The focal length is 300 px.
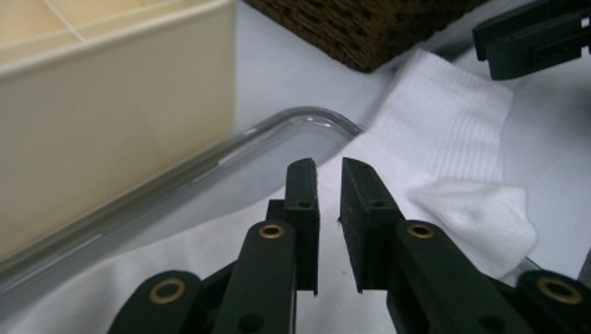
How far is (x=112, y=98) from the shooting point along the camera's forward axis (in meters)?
0.105

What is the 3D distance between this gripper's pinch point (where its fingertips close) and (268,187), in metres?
0.048

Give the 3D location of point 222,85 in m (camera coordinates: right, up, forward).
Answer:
(-0.034, 0.038, 0.141)

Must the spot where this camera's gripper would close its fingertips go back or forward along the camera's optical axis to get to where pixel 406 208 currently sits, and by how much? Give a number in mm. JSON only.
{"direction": "forward", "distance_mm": 35}

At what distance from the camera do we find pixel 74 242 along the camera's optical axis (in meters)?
0.127

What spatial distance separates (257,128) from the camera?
176mm

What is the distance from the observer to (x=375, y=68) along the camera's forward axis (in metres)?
0.221

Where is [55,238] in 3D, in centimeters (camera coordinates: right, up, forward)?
(-10.1, -3.0, 12.5)

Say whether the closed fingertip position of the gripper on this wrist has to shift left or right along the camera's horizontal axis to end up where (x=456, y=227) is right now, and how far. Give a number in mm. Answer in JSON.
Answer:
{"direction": "right", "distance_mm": 65}

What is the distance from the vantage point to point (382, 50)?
0.693ft

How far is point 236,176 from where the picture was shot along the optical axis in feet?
0.515

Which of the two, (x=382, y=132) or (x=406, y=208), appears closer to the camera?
(x=406, y=208)

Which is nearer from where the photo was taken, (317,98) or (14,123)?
(14,123)

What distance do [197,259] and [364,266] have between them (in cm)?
7.5

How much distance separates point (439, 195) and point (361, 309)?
0.068 metres

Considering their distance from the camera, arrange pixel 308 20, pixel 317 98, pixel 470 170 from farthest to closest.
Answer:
1. pixel 308 20
2. pixel 317 98
3. pixel 470 170

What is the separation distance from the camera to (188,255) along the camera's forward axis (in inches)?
5.05

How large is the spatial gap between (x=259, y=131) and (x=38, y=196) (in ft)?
0.338

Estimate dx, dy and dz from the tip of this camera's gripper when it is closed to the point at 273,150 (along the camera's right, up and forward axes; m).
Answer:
(-0.022, 0.017, 0.056)

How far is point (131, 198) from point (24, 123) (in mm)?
58

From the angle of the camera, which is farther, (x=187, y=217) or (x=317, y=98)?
(x=317, y=98)

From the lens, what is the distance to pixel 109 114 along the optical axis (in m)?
0.108

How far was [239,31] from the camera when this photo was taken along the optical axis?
9.39 inches

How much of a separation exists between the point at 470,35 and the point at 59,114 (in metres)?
0.306

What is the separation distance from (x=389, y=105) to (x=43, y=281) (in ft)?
0.628

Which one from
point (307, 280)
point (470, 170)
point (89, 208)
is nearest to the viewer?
point (307, 280)

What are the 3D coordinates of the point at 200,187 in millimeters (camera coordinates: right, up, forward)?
(-48, -10, 151)
